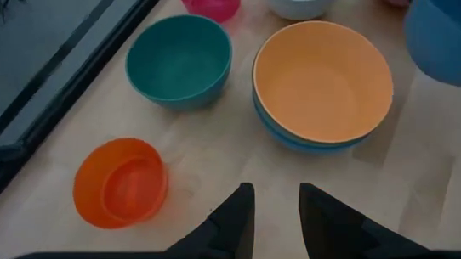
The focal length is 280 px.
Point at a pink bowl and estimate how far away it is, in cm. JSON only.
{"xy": [215, 6], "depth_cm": 49.2}
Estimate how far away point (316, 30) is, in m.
0.36
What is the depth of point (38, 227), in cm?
37.0
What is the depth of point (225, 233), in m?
0.07
